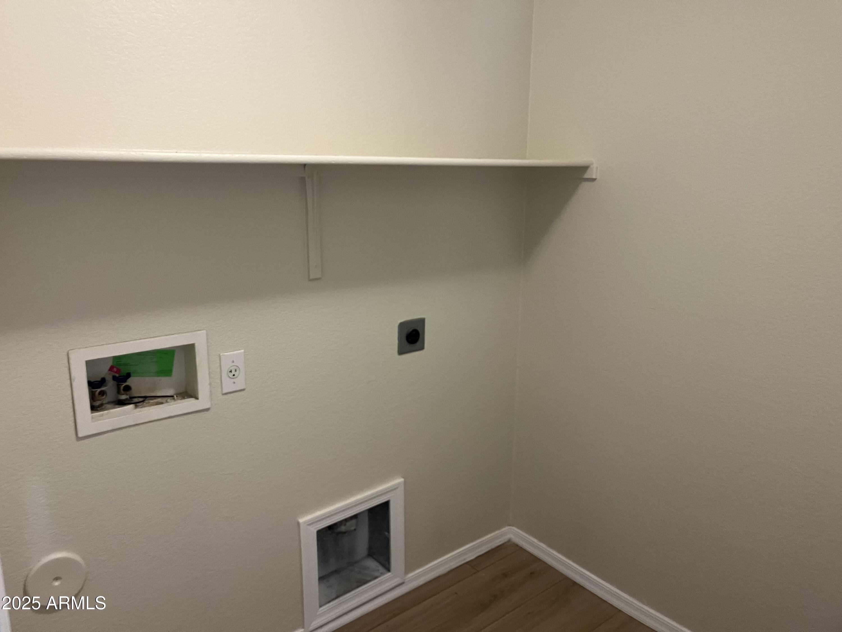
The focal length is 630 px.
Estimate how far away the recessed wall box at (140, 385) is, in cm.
166.6
